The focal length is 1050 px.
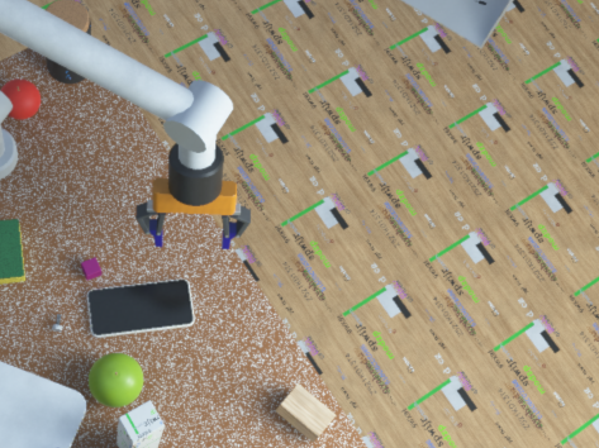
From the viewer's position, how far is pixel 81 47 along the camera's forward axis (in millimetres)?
1199

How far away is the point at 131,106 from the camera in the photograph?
5.459 feet

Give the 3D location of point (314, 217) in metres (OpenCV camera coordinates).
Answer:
(0.036, -0.016, 2.514)

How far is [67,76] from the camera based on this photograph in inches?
64.19

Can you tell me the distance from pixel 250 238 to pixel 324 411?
1.011 m

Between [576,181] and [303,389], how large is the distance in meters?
1.406

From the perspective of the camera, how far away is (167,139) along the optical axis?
2520mm

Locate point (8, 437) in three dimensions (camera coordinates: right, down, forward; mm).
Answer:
(-374, 274, 1346)

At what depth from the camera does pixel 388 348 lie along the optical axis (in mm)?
2427

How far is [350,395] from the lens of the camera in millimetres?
2372

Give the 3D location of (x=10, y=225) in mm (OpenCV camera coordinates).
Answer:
(-420, 3, 1530)

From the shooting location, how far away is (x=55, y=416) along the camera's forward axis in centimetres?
136.5

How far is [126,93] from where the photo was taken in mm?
1231

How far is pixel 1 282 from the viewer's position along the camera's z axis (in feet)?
4.987
